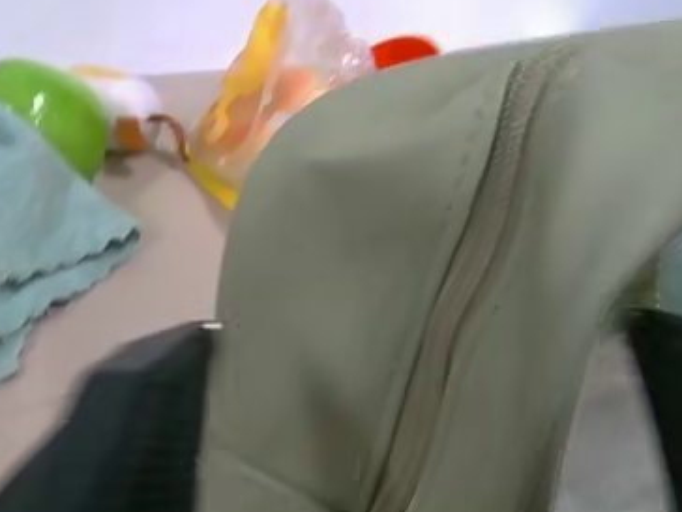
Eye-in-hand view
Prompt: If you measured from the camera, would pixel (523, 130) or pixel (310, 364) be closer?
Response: Pixel (523, 130).

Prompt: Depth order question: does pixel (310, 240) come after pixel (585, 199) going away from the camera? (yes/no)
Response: Yes.

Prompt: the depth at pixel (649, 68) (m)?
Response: 0.115 m.

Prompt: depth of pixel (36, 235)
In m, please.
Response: 0.339 m.

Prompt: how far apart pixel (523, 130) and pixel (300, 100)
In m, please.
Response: 0.306 m.

